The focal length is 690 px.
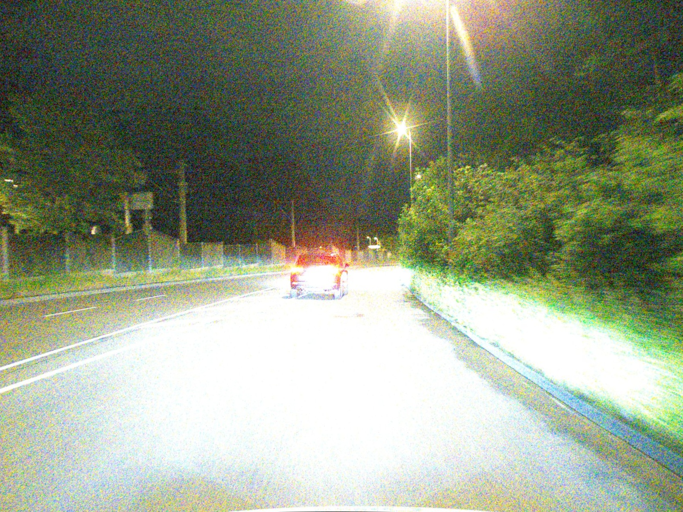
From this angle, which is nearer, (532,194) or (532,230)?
(532,230)

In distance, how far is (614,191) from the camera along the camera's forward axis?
9.08 meters

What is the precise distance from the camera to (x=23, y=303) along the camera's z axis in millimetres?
21352

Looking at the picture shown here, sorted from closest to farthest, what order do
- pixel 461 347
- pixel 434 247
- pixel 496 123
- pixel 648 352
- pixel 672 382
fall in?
pixel 672 382 → pixel 648 352 → pixel 461 347 → pixel 434 247 → pixel 496 123

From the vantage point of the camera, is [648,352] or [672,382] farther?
[648,352]

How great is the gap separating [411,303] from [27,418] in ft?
56.0

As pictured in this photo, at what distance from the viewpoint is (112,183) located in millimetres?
27029

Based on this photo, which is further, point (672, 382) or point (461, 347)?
point (461, 347)

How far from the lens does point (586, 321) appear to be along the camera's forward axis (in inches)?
317

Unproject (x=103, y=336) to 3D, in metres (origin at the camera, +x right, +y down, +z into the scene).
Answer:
(-4.46, 1.44, 12.89)

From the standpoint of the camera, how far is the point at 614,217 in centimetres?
901

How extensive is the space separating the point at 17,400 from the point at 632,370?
624cm

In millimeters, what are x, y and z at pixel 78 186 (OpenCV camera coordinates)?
(-10045, -2541, 26154)

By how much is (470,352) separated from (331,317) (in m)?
6.48

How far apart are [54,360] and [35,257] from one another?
16880 millimetres

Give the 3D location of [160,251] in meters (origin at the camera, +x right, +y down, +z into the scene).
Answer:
(-9.63, -0.25, 36.48)

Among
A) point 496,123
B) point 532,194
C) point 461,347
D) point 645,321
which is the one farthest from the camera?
point 496,123

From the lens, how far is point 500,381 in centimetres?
888

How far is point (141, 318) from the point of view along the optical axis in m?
16.7

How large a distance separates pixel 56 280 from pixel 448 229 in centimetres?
1384

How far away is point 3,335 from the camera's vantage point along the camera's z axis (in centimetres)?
1310

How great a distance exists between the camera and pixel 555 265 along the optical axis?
1344cm

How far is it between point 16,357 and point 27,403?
11.8 feet
